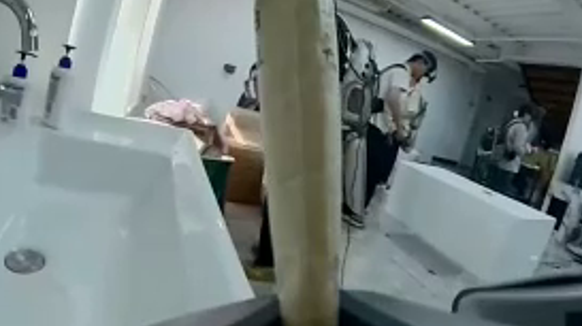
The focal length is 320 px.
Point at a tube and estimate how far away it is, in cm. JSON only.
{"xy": [301, 165], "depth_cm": 9.2}
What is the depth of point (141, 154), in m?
0.710
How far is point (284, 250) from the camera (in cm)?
9.0
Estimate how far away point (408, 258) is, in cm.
243.2
